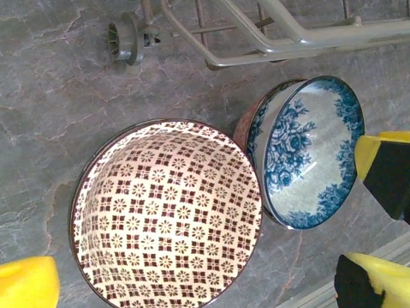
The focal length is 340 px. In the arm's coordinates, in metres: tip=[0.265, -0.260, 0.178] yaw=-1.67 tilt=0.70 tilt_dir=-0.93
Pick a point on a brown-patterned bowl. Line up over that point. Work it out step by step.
Brown-patterned bowl: pixel (165, 220)
Going straight down, the gripper lands at: (90, 208)
Error right in the image ≈ 0.059 m
Error up in the image ≈ -0.017 m
Image right, in the arm's axes = (cos(yaw), sin(yaw)) = (cos(-1.67), sin(-1.67)) = (-0.099, -0.995)
Image up, in the arm's axes = (-sin(yaw), cos(yaw)) = (0.995, -0.099)
Move = error right * image right + error up * image up = 0.059 * (-0.099, -0.995) + (-0.017) * (0.995, -0.099) = (-0.023, -0.057) m
Goal = tip + move = (0.265, -0.260) + (-0.023, -0.057) = (0.242, -0.317) m
Distance to move = sqrt((-0.023)^2 + (-0.057)^2) = 0.061 m
Lined up before the move (within 0.02 m)? 0.061 >= 0.02, so no
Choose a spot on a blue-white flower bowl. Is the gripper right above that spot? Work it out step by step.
Blue-white flower bowl: pixel (310, 151)
Going straight down, the gripper lands at: (90, 208)
Error right in the image ≈ 0.192 m
Error up in the image ≈ 0.029 m
Image right, in the arm's axes = (cos(yaw), sin(yaw)) = (cos(-1.67), sin(-1.67)) = (-0.099, -0.995)
Image up, in the arm's axes = (-sin(yaw), cos(yaw)) = (0.995, -0.099)
Move = error right * image right + error up * image up = 0.192 * (-0.099, -0.995) + 0.029 * (0.995, -0.099) = (0.010, -0.194) m
Goal = tip + move = (0.265, -0.260) + (0.010, -0.194) = (0.275, -0.454) m
Distance to move = sqrt(0.010^2 + (-0.194)^2) = 0.194 m
Lined up (within 0.02 m)? 0.194 >= 0.02, so no
